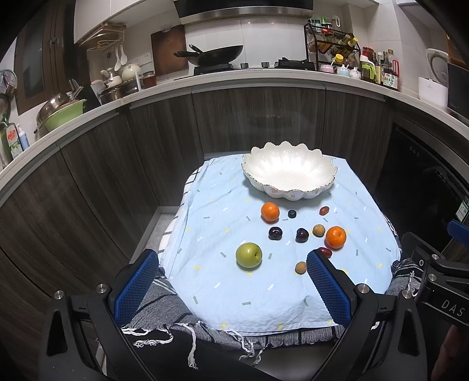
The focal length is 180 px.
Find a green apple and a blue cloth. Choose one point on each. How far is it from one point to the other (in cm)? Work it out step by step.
Green apple: at (248, 253), depth ~ 30.9 cm
Blue cloth: at (267, 299), depth ~ 26.9 cm
Gap in the image plane ~ 8.2 cm
Depth gap = 30.9 - 26.9 = 4.0 cm
Straight-line distance = sqrt(gap in the image plane**2 + depth gap**2) = sqrt(8.2**2 + 4.0**2) = 9.1 cm
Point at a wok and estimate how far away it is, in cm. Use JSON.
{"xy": [220, 56], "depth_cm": 72.0}
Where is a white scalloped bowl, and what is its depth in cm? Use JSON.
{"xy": [285, 171], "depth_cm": 57.4}
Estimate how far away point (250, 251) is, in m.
0.310
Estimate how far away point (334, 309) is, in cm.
6.4
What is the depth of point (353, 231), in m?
0.350
